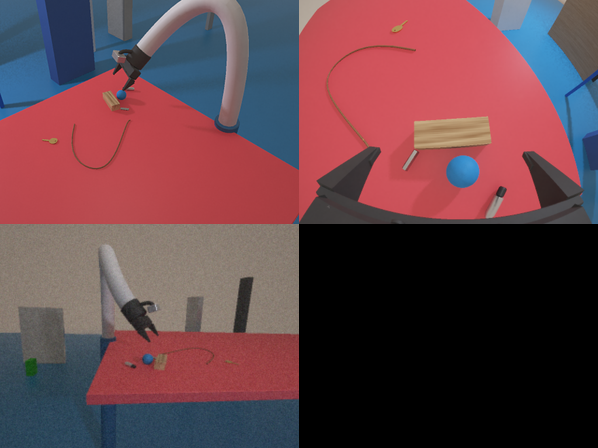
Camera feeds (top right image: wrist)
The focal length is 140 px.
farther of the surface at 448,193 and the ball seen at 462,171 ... The surface at 448,193
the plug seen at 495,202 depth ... 14.1 cm
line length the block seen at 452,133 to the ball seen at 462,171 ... 4.7 cm
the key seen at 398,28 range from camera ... 26.8 cm
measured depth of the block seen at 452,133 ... 16.1 cm
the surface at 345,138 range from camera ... 18.6 cm
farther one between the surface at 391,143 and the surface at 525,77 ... The surface at 525,77
